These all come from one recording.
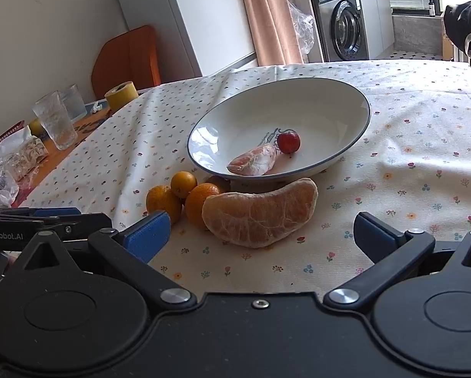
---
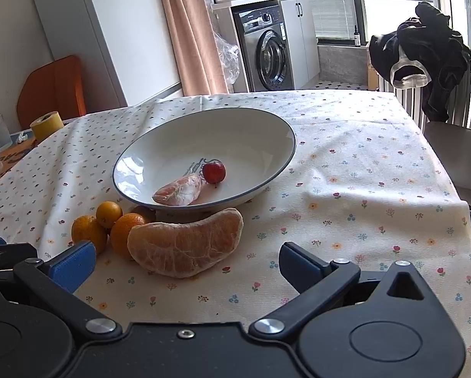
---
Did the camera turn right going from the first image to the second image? yes
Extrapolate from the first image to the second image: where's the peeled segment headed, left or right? left
